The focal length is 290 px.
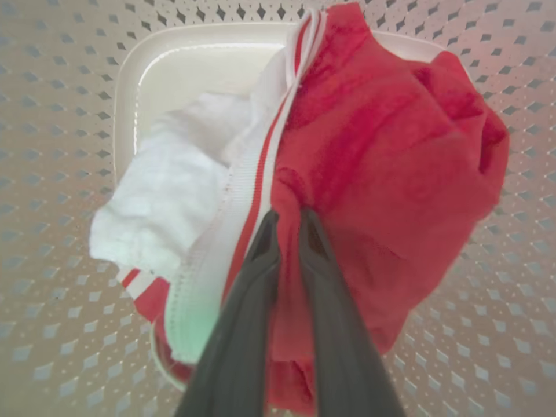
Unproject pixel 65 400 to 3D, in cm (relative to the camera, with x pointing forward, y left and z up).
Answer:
(12.9, 9.4, -8.5)

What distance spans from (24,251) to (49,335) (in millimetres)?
43

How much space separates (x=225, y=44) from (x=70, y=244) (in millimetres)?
164

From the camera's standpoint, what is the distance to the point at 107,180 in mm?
198

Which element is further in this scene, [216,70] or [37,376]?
[216,70]

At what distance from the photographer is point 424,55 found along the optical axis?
187 mm

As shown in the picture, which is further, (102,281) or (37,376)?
(102,281)

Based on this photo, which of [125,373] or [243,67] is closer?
[125,373]

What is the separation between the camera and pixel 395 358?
0.166 meters

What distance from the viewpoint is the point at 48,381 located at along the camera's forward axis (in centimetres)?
12.9

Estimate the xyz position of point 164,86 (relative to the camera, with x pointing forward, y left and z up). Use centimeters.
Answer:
(20.4, 8.0, 8.7)

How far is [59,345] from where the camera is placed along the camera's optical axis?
142mm

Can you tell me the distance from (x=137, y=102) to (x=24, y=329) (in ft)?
0.505

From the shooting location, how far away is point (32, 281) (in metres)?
0.144

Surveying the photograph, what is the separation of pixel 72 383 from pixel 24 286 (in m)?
0.051

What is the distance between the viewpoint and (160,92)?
20.4cm

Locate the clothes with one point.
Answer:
(379, 173)

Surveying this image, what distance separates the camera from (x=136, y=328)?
0.174 m
